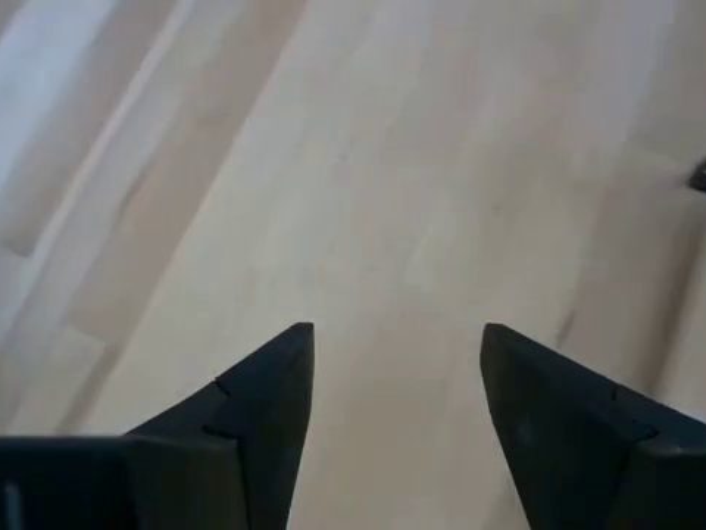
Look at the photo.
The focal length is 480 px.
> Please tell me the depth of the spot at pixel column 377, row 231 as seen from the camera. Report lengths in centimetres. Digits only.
30.0
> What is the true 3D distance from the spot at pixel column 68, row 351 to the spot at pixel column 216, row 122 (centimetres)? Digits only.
17.9
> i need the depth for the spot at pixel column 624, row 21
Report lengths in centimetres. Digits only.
31.5
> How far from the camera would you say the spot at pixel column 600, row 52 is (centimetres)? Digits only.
31.2
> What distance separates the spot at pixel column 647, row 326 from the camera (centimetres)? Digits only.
27.1
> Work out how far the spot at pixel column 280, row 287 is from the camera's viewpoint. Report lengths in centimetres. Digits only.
29.9
